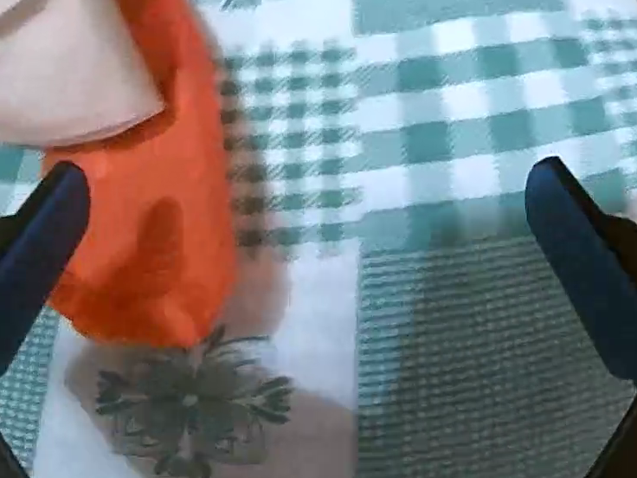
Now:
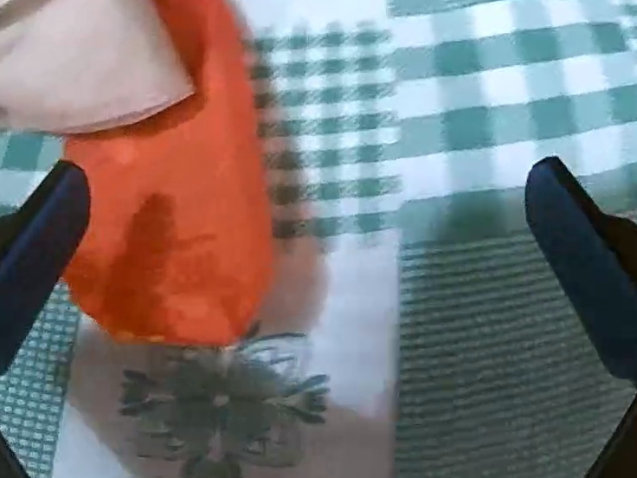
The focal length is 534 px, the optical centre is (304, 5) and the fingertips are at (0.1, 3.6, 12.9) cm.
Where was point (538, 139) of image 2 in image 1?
[497, 152]
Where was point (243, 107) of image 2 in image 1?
[212, 123]
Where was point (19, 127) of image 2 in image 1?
[0, 141]
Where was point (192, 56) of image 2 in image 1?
[164, 75]
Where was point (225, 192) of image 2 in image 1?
[194, 203]
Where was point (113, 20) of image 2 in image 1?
[88, 41]
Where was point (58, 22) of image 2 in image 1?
[37, 41]
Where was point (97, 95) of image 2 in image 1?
[73, 111]
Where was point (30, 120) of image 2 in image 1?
[11, 135]
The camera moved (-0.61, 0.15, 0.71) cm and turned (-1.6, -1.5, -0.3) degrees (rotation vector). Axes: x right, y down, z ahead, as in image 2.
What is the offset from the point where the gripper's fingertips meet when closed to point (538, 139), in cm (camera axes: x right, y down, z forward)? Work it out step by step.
In image 1: (497, 152)
Lens distortion: too large to triangulate
Depth by eye: about 13.7 cm
Right of the camera: about 6.6 cm
Down from the camera: about 3.8 cm
From the fingertips = (right, down, depth) - fingertips = (6.6, 3.8, 13.7) - (0.1, 3.6, 12.9) = (6.5, 0.2, 0.8) cm
Would closing now pinch that exact spot? no
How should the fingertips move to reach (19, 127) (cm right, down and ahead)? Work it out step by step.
In image 1: (0, 141)
Lens distortion: too large to triangulate
Depth by eye: about 14.7 cm
Right of the camera: about -8.9 cm
Down from the camera: about 3.8 cm
From the fingertips = (right, down, depth) - fingertips = (-8.9, 3.8, 14.7) - (0.1, 3.6, 12.9) = (-9.0, 0.2, 1.8) cm
Would closing now pinch that exact spot? no
